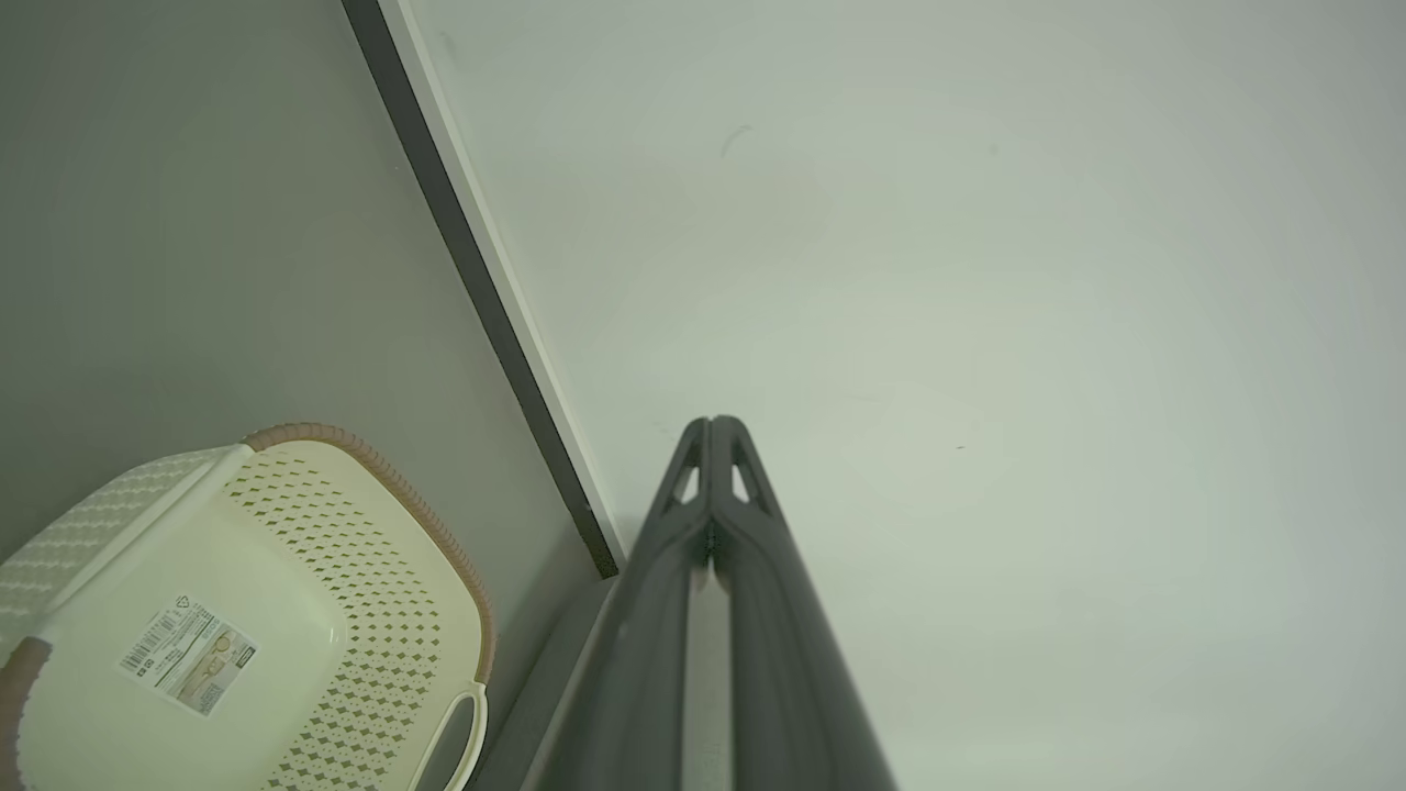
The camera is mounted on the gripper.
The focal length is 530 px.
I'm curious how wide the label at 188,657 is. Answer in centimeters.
6.9 centimeters
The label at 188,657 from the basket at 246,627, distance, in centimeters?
4.1 centimeters
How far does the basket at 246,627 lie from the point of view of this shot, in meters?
0.396 meters
